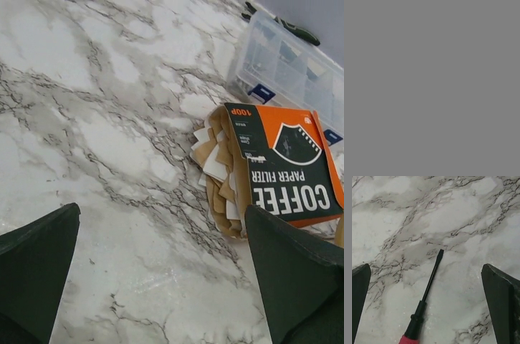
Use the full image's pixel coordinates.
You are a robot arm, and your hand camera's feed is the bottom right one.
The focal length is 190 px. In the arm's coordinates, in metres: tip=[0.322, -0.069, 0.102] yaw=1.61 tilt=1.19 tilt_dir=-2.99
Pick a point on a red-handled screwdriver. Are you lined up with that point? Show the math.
Red-handled screwdriver: at (421, 322)
Spot straight below the gripper: (449, 282)
Error right in the picture ≈ -0.033 m
Error up in the picture ≈ -0.045 m
Picture right, in the arm's axes = (cos(yaw), sin(yaw)) = (cos(1.61), sin(1.61)) = (-0.039, 0.999)
Picture up, in the arm's axes = (-sin(yaw), cos(yaw)) = (-0.999, -0.039)
Move = error right × picture right + error up × picture up = -0.033 × (-0.039, 0.999) + (-0.045) × (-0.999, -0.039) = (0.046, -0.031) m
Goal = tip + move = (0.322, -0.069) + (0.046, -0.031) = (0.368, -0.100) m
Length of the move = √(0.046² + (-0.031)²) = 0.055 m
Lined up (within 0.02 m)? 0.055 ≥ 0.02, so no
